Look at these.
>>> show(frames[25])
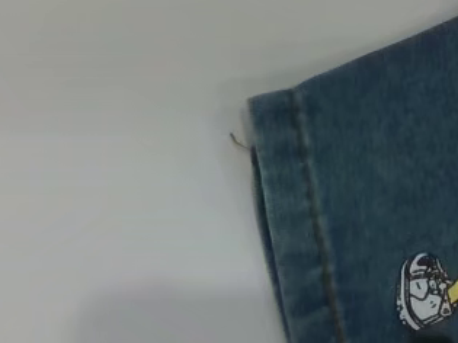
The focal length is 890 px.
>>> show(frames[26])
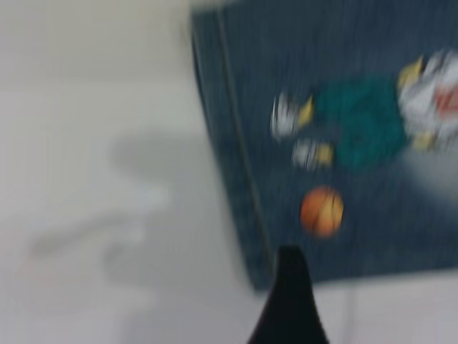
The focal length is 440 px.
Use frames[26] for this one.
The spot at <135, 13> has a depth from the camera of 27 cm.
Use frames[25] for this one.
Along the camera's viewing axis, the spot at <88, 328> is 29 cm out.
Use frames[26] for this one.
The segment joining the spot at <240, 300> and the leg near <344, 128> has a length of 13 cm.
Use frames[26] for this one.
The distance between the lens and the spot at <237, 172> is 27 cm.
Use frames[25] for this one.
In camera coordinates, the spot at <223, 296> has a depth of 29 cm.
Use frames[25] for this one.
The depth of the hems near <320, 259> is 29 cm.
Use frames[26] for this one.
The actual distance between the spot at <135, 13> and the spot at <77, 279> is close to 17 cm.
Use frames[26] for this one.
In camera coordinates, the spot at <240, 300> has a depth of 27 cm.
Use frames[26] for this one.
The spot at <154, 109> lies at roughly 27 cm from the camera.
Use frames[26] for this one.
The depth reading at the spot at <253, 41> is 27 cm.
